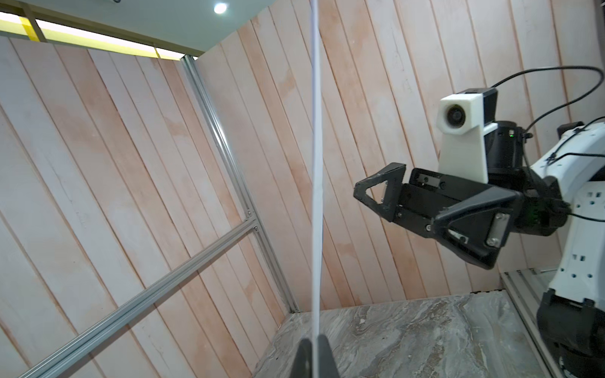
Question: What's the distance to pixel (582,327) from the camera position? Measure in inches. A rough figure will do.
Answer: 14 in

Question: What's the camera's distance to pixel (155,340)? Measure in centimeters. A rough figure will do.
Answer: 57 cm

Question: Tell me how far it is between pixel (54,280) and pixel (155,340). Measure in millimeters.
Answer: 226 mm

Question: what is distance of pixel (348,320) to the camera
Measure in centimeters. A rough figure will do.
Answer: 77 cm

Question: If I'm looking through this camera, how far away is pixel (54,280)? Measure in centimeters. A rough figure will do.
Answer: 47 cm

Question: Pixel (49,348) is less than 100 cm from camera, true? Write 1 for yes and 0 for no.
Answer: 1

